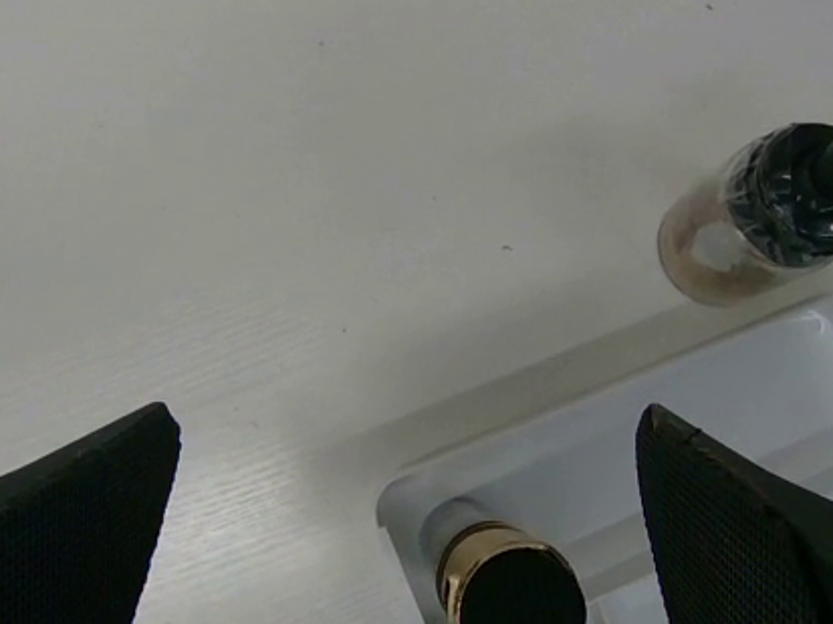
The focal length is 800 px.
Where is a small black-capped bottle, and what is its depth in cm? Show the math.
Location: (793, 198)
Edge pixels: (750, 143), (814, 270)
Size in the image = √((814 - 750)² + (270 - 143)²) = 142 px
Actual size ≈ 6.0 cm
Depth = focal length × actual size / size in the image = 800 × 6.0 / 142 = 33.8 cm
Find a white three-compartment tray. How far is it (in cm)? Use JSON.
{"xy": [803, 390], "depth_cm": 42.2}
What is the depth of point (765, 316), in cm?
42.8
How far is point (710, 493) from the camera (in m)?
0.104
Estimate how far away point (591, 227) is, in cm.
42.7
